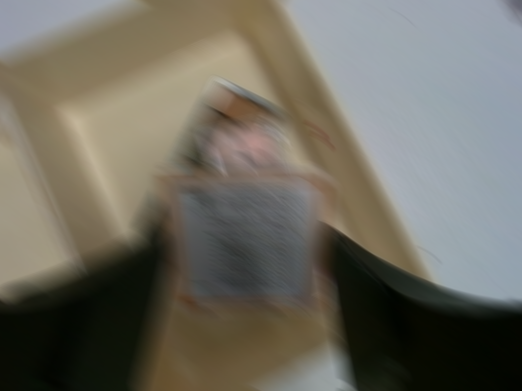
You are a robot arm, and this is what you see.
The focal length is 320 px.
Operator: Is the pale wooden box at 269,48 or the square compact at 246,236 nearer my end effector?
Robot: The square compact.
